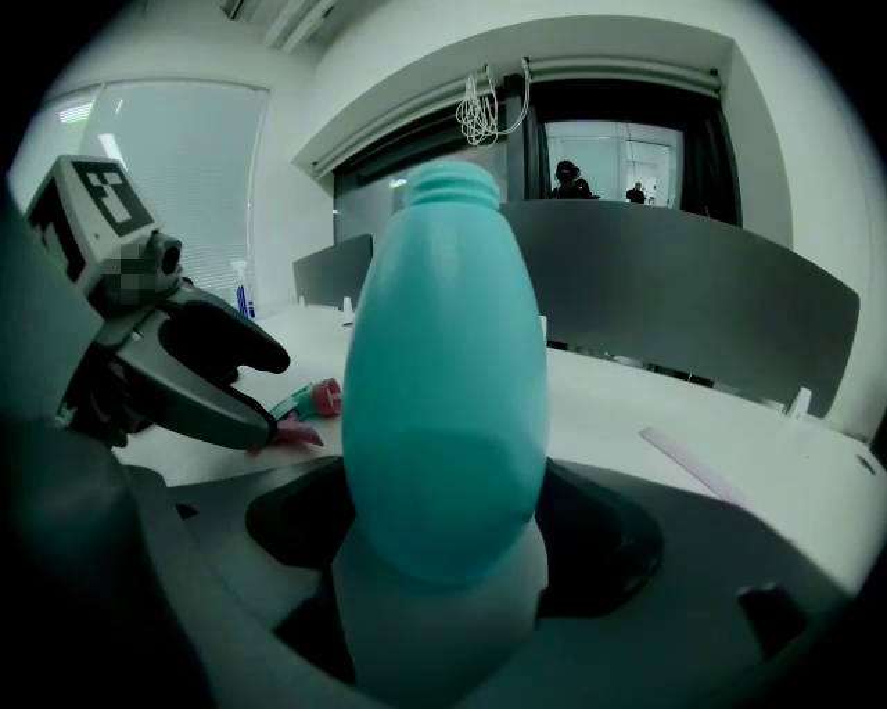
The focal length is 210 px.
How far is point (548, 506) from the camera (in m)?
0.062
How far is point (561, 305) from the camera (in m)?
0.315
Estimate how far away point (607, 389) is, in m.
0.217
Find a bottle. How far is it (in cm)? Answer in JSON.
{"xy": [445, 411], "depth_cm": 5.0}
